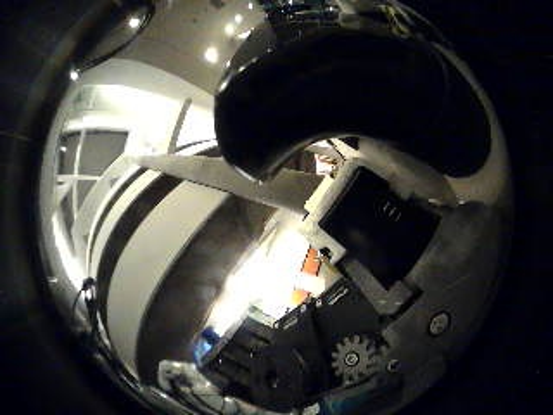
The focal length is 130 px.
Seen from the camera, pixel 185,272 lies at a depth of 63.5 in.
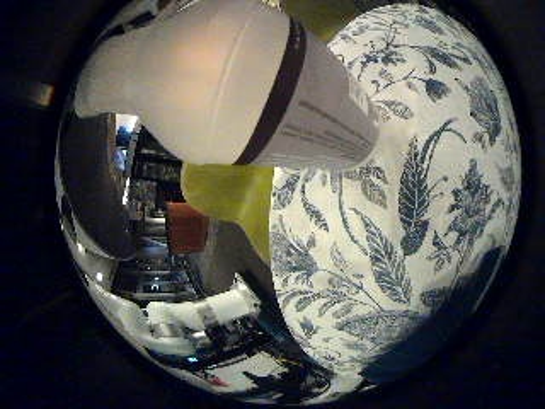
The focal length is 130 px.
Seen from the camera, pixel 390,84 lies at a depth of 4.0 in.
